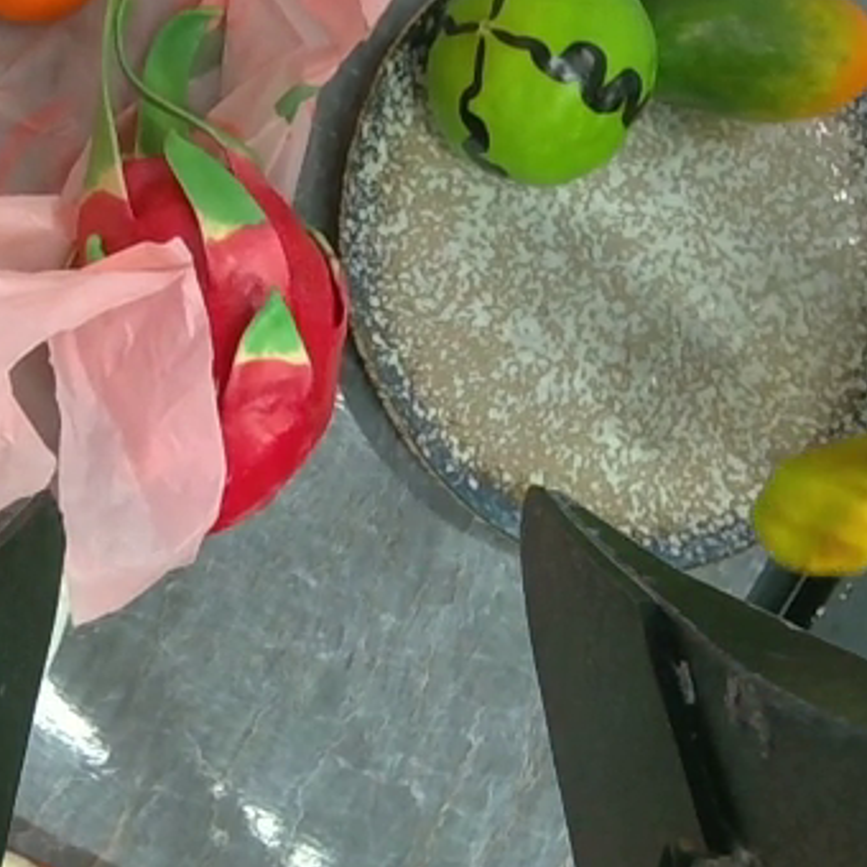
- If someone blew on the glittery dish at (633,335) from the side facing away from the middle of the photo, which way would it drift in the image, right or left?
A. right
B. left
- B. left
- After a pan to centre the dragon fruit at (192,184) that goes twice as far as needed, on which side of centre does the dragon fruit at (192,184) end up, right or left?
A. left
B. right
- B. right
